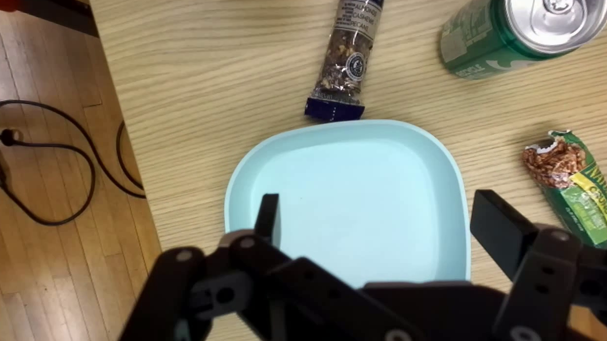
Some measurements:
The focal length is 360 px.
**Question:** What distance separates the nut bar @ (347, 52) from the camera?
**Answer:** About 27 cm.

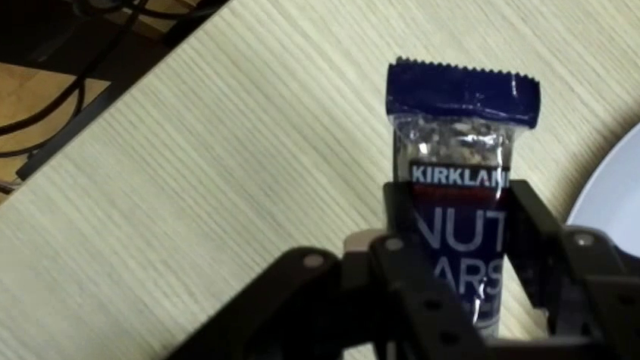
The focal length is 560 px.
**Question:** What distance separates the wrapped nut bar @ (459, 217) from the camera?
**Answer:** About 15 cm.

